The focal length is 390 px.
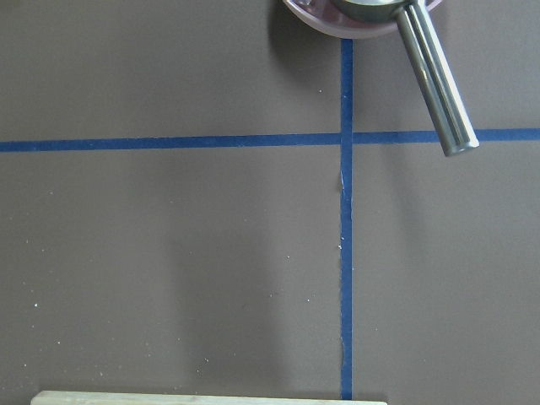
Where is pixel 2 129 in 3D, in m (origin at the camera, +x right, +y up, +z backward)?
(-0.254, 0.068, -0.367)

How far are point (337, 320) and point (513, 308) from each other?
0.150 m

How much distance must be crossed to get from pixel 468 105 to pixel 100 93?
323 mm

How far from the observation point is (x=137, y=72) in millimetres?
352

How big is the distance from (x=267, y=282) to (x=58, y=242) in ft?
0.661

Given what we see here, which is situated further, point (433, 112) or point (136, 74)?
point (136, 74)

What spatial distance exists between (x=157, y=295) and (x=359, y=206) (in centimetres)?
20.3

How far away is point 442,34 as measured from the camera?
1.069 feet

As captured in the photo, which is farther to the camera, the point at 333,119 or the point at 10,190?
the point at 10,190

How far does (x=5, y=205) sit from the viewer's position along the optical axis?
0.371 metres

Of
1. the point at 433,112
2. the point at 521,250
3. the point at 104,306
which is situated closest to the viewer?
the point at 433,112

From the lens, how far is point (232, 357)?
1.180ft

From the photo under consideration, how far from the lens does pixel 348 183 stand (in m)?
0.340

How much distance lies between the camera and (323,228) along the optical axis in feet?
1.131

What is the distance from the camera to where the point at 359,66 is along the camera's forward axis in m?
0.333

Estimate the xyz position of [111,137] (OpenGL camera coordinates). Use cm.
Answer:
(-14.6, 5.9, -35.7)

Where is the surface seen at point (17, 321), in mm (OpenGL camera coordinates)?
(-247, -117, -377)

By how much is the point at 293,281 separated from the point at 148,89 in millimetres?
216

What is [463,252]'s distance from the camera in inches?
13.18

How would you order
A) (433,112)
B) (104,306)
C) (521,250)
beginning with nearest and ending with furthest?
(433,112)
(521,250)
(104,306)

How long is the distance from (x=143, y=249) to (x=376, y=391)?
0.247 meters

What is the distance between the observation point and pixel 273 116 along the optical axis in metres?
0.343

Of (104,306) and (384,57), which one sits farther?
(104,306)
